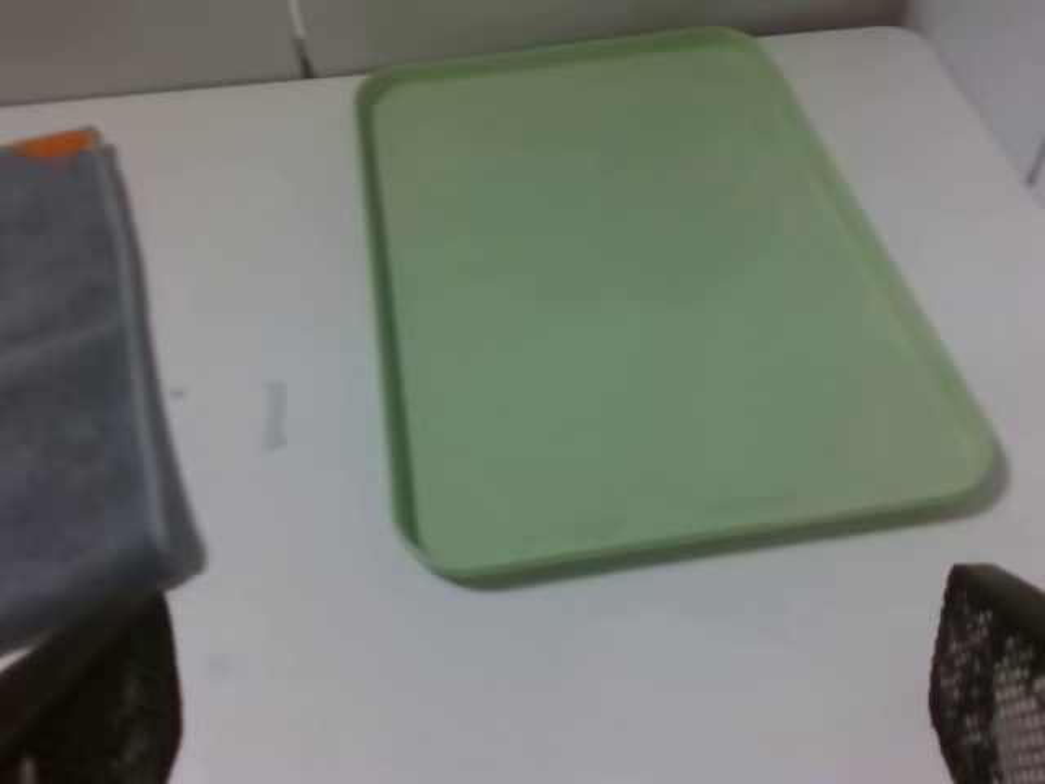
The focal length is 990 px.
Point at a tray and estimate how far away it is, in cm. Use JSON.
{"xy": [652, 278], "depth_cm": 50.3}
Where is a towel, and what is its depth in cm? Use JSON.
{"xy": [66, 374], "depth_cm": 47.0}
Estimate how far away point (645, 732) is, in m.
0.37
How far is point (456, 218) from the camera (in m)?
0.54
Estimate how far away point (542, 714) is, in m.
0.37
